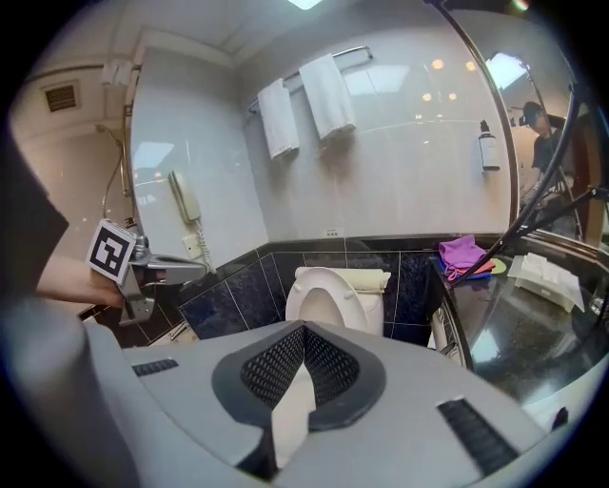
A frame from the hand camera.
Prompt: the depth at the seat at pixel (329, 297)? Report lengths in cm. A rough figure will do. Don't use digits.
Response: forty-nine centimetres

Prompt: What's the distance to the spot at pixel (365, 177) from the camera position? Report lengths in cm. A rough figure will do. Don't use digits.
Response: forty-eight centimetres

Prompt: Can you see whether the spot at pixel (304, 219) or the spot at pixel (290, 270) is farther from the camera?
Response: the spot at pixel (290, 270)

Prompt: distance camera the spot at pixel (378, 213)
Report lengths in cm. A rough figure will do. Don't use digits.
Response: fifty-one centimetres

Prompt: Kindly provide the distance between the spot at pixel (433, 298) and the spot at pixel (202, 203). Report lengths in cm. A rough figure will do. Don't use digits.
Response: ninety-nine centimetres

